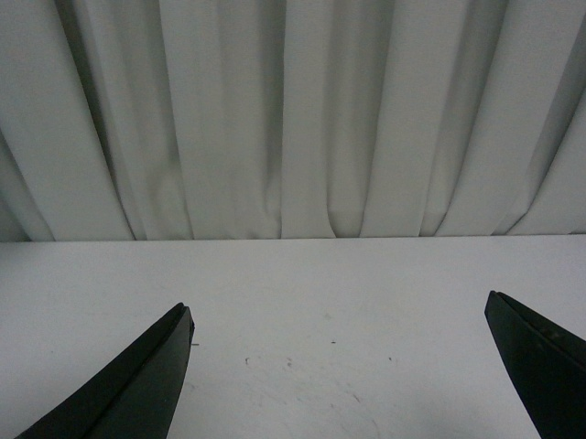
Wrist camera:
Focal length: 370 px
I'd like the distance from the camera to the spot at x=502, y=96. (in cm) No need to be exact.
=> 46 cm.
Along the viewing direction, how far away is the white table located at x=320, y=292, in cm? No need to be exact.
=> 51 cm.
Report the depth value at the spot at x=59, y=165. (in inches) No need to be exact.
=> 21 in.
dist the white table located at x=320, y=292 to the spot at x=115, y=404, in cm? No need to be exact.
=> 45 cm.
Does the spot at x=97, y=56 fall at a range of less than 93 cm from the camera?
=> Yep.
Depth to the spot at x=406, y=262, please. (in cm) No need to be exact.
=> 56 cm.
